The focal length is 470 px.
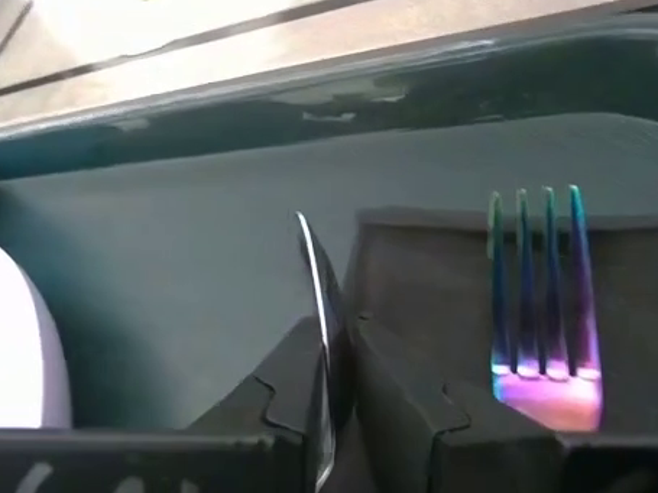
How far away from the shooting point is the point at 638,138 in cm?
15.0

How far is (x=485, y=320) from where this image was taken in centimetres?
13.5

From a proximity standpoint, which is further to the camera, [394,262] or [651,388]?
[394,262]

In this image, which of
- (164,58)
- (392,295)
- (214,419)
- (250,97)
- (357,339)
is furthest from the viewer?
(164,58)

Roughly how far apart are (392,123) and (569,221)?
0.247ft

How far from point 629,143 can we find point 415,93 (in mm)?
71

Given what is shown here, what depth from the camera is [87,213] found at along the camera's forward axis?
0.232 m

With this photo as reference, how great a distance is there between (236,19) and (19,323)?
2053mm

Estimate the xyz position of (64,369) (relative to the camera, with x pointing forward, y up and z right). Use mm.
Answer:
(153, -42, -91)

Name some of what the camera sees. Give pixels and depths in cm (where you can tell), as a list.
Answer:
- thin silver blade (317,288)
- fork (535,301): 13.2 cm

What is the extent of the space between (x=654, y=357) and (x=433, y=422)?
0.083m

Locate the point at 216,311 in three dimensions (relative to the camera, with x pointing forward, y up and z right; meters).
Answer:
(0.174, -0.025, -0.043)

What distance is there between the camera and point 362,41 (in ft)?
5.190

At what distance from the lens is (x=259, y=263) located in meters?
0.178

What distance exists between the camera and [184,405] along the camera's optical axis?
0.521ft

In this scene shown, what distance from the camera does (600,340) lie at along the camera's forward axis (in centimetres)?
12.2

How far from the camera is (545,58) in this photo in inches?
6.29

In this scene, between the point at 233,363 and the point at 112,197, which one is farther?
the point at 112,197
